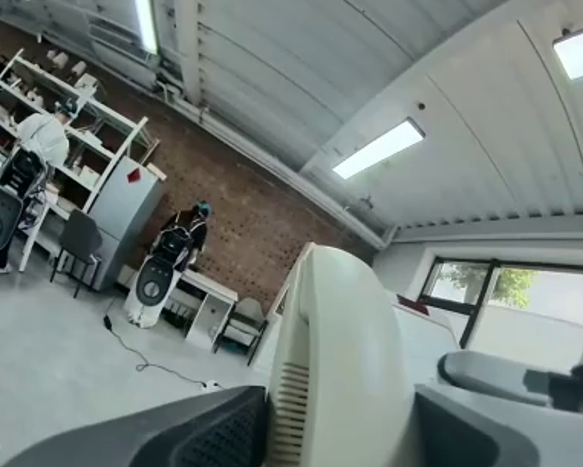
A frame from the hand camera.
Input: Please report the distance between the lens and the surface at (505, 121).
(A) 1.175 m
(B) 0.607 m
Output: A
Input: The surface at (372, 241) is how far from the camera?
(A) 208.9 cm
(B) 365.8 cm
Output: B
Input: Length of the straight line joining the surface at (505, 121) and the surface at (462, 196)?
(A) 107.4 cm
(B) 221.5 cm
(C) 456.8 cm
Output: A
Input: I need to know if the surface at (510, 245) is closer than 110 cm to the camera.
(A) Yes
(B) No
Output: B
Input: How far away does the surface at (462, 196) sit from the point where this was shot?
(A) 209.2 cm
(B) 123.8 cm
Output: A
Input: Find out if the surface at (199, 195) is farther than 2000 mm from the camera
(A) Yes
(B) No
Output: A
